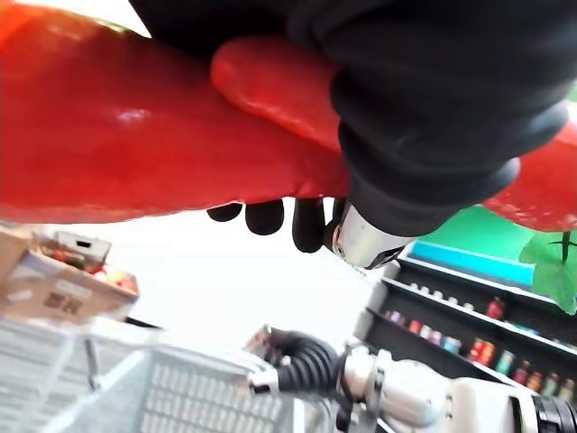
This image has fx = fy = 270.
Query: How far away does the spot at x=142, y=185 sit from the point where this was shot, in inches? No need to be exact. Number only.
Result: 3
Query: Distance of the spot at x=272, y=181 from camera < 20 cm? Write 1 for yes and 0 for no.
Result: 1
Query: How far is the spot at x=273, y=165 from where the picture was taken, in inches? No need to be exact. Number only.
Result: 3
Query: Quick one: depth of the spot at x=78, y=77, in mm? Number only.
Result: 61
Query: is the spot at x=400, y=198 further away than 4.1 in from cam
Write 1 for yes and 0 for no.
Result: 0
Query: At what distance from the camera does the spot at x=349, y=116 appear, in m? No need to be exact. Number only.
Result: 0.06
